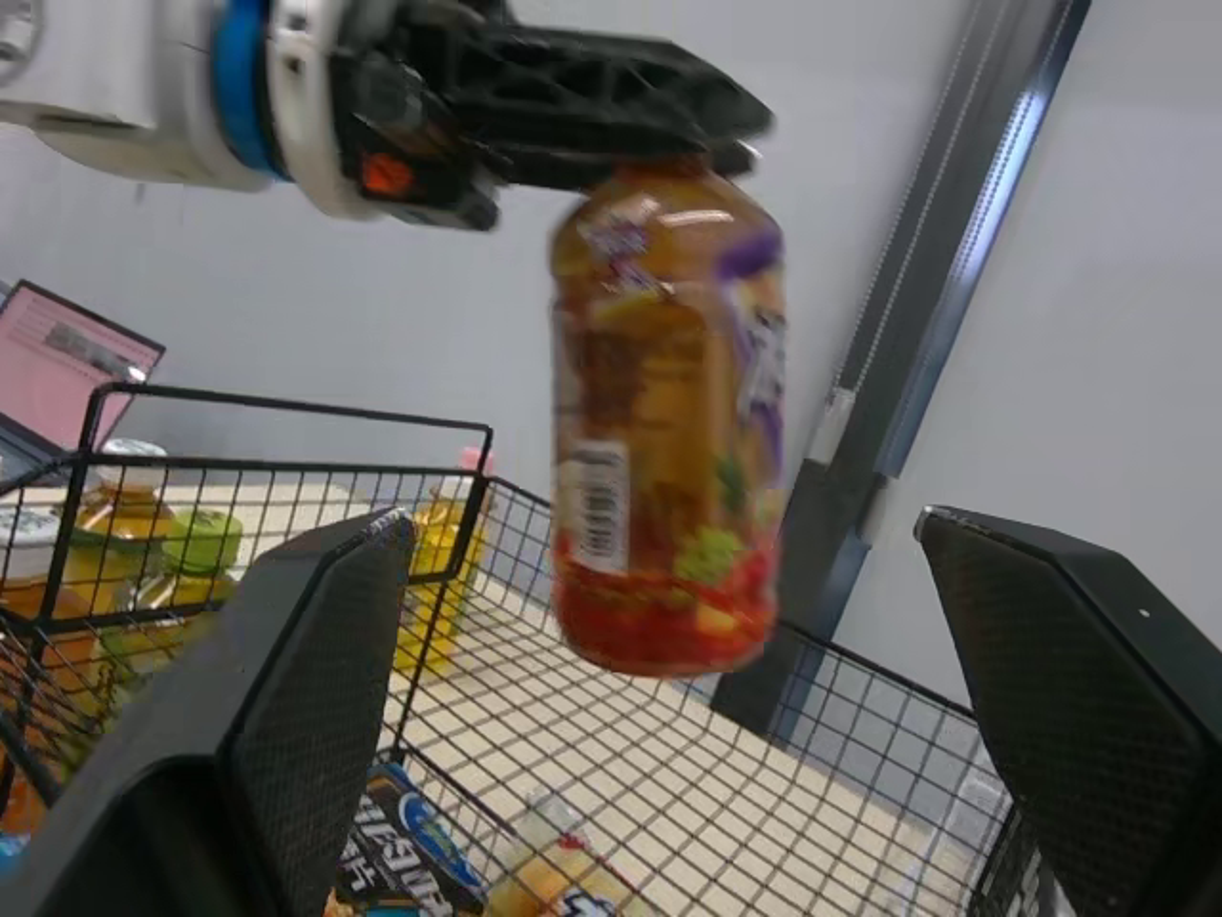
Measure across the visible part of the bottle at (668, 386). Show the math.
Actual span ≈ 11.1 cm
Endpoints: (667, 163), (670, 675)
Span in pixels = sqrt((670 - 667)^2 + (675 - 163)^2) = 512 px
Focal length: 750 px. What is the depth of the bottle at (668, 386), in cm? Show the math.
Depth = focal length * actual span / span in pixels = 750 * 11.1 / 512 = 16.3 cm
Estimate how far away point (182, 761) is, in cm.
5.5
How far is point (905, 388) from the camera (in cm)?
67.8
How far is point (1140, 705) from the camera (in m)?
0.063
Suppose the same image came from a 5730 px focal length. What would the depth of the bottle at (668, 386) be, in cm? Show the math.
Depth = focal length * actual span / span in pixels = 5730 * 11.1 / 512 = 124.2 cm
